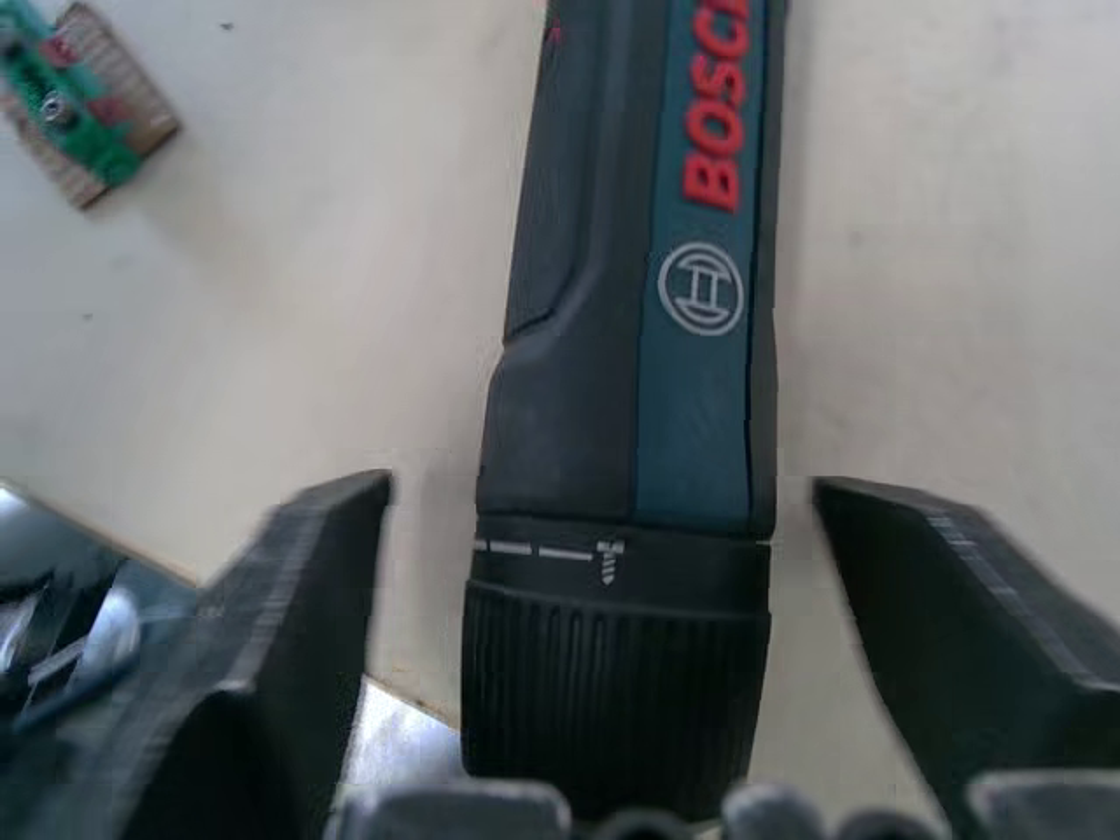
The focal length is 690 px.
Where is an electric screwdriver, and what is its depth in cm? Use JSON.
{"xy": [616, 616], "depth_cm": 8.1}
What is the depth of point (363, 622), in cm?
9.3
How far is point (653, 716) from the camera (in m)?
0.081
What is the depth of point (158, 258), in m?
0.134
